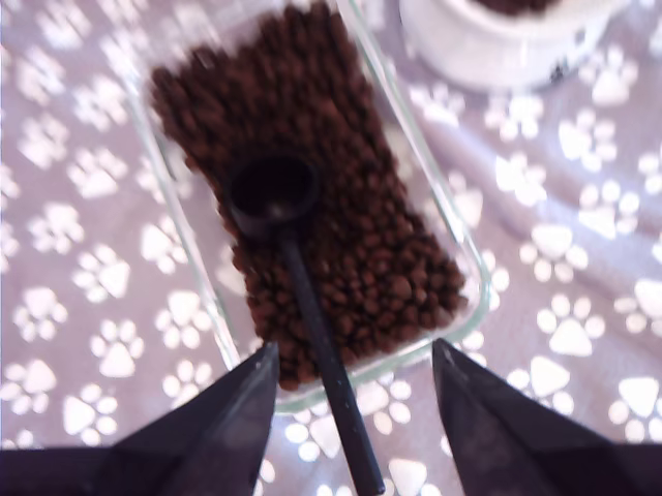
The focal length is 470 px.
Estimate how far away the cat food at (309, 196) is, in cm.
23.1
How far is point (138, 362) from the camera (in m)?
0.270
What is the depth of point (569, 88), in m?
0.267
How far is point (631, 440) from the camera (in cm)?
23.6
